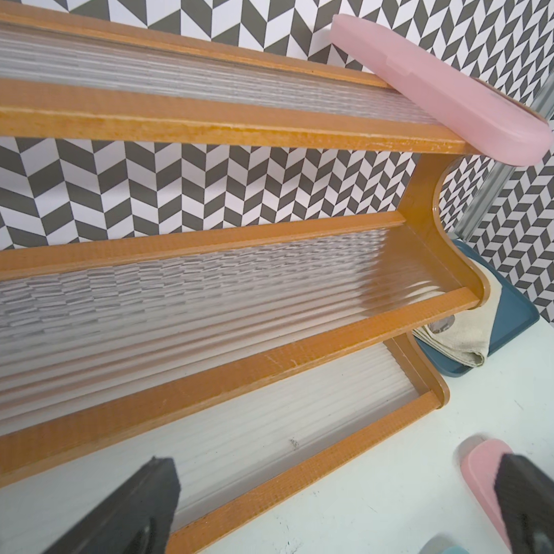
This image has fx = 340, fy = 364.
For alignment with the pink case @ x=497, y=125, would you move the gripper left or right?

right

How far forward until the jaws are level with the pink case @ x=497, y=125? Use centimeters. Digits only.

16.1

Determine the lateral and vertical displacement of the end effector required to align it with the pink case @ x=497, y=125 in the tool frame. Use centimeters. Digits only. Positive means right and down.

11.2, -6.9

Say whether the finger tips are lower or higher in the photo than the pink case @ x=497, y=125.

lower

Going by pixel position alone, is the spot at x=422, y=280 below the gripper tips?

no

